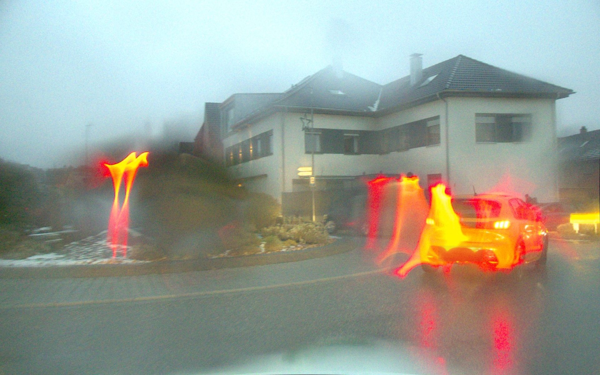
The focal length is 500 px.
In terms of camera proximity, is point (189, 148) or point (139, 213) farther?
point (189, 148)

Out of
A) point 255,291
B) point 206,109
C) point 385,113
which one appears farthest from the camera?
point 206,109

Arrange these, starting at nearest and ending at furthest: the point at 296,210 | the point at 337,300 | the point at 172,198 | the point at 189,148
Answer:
1. the point at 337,300
2. the point at 172,198
3. the point at 296,210
4. the point at 189,148

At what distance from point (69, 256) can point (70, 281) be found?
5.94 feet

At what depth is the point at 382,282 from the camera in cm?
829

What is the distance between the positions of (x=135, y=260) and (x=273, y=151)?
2611cm

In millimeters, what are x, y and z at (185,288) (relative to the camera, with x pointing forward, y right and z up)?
(7550, -1790, -1484)

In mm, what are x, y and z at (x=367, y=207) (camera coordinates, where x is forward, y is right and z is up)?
(21275, 2631, -925)

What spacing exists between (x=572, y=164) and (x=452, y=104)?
34.4 metres

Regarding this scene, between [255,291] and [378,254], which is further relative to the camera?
[378,254]

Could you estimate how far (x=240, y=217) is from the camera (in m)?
11.2

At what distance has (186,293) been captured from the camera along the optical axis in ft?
23.4

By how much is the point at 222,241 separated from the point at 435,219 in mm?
4710

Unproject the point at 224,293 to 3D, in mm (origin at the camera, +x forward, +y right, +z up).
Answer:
(7480, -1187, -1537)

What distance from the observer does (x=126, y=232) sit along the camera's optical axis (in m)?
11.3

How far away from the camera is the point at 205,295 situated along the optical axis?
7.28m

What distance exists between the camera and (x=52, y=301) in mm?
6701

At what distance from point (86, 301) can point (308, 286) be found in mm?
3197

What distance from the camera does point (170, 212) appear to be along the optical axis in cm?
1326

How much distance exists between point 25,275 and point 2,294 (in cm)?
128

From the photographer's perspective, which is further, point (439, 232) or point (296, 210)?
point (296, 210)

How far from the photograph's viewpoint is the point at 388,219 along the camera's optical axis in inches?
798

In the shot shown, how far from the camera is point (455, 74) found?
31333 mm
